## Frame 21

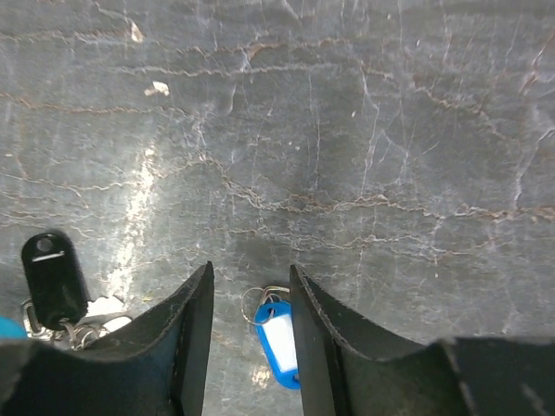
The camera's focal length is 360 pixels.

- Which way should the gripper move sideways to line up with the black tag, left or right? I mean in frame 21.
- Left.
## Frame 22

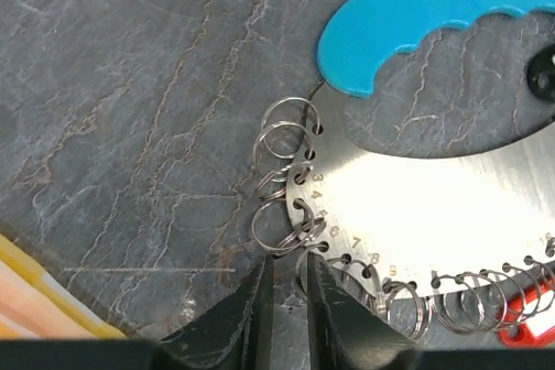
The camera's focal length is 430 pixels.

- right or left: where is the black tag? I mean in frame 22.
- Right.
